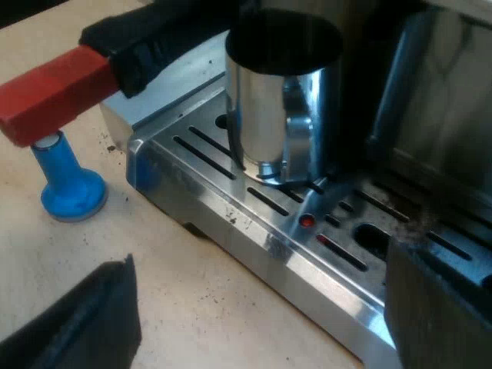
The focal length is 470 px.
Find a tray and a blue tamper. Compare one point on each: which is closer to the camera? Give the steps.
Tray: at (254, 223), depth: about 30.9 cm
Blue tamper: at (69, 181), depth: about 37.3 cm
Compare the depths: 30.9 < 37.3
Closer: tray
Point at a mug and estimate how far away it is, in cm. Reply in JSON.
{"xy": [280, 100], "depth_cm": 28.4}
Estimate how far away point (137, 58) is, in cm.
21.6
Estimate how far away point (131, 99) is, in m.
0.418
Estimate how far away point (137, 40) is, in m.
0.213
